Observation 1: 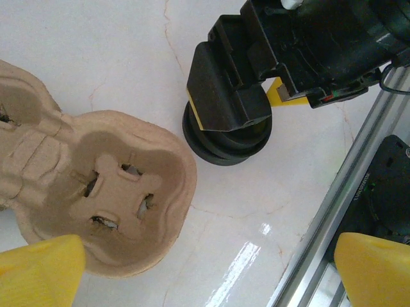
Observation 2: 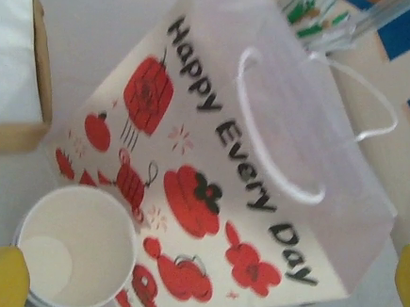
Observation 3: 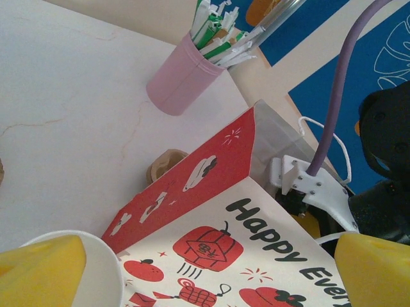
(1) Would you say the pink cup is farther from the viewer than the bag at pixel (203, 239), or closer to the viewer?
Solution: farther
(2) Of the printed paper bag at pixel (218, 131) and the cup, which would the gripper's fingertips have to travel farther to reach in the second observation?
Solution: cup
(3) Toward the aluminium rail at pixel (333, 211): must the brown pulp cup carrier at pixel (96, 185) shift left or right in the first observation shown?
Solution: right
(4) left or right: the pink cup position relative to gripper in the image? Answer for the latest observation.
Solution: left
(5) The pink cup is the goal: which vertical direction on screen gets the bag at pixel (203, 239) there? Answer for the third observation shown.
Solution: up
